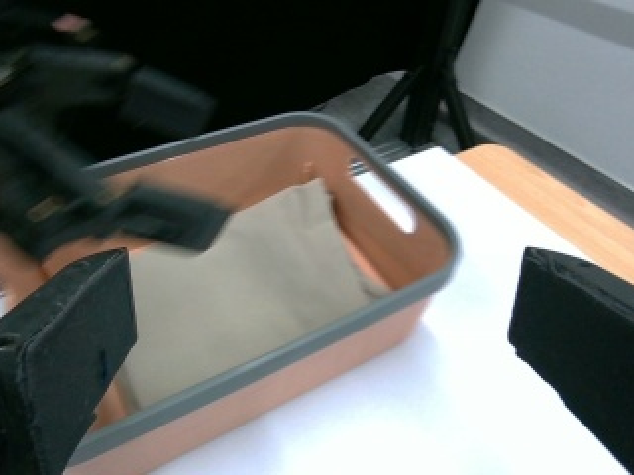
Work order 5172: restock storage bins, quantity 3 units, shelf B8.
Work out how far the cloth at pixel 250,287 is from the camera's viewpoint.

29.8 centimetres.

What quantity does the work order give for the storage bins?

The work order gives a quantity of 3 units.

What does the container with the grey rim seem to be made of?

It seems to be made of plastic.

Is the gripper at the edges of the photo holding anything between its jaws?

No, the jaws at the left and right edges are open and don't appear to be gripping anything.

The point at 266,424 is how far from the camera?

26.7 centimetres.

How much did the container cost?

Can't tell from the photo.

